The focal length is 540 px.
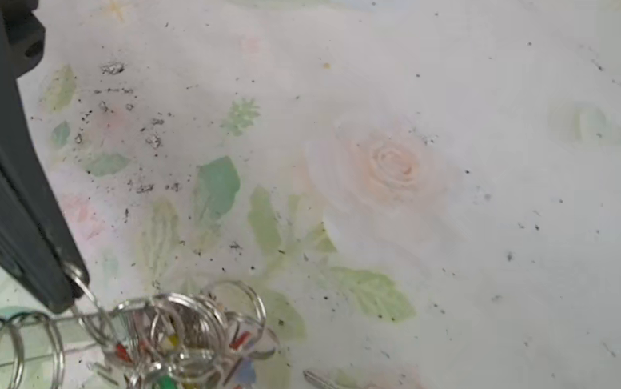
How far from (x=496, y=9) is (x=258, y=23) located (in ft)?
0.659

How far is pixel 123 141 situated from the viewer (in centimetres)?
37.3

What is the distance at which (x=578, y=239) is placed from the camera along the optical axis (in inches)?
17.36

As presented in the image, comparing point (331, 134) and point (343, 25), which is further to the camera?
point (343, 25)

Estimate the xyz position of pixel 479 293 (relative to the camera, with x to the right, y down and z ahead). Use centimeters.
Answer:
(9.6, 5.6, 40.4)

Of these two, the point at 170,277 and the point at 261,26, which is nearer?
the point at 170,277

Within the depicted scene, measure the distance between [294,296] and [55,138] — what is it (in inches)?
7.62

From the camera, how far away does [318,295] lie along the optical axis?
1.219 feet

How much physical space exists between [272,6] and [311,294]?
0.228 meters

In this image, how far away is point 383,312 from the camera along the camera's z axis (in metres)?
0.380

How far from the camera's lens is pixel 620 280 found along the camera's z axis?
0.437 metres

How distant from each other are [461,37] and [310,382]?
293 millimetres

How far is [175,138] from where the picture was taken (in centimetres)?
38.6

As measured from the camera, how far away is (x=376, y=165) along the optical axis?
1.387ft

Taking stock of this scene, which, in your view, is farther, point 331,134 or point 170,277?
point 331,134

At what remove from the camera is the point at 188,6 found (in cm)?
43.8

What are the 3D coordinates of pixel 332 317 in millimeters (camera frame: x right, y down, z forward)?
(8, 71, 369)

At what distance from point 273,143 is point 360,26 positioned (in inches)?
5.29

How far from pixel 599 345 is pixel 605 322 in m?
0.015

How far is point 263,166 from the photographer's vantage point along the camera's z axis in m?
0.397

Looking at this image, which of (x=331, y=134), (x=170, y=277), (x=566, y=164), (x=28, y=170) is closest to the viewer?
(x=28, y=170)

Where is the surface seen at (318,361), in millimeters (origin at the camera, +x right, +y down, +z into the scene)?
(-1, 93, 355)

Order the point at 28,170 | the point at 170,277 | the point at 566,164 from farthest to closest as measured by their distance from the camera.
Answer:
the point at 566,164 > the point at 170,277 > the point at 28,170
